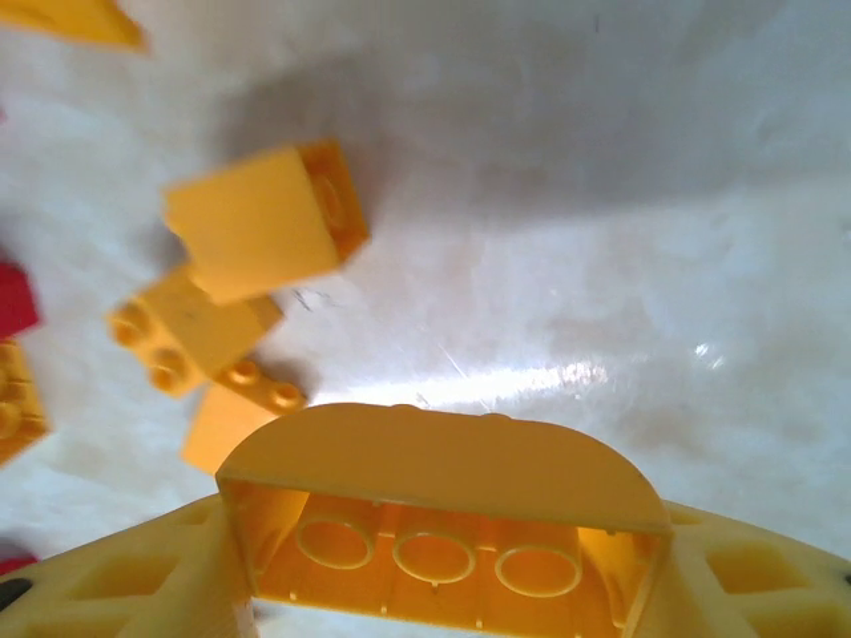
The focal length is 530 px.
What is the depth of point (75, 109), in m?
0.156
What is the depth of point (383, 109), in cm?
14.3
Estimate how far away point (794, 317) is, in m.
0.148
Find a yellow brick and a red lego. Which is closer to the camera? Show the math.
Yellow brick: pixel (270, 222), depth ≈ 12.7 cm
Red lego: pixel (19, 313), depth ≈ 17.8 cm
Depths: 12.7 < 17.8
Closer to the camera: yellow brick
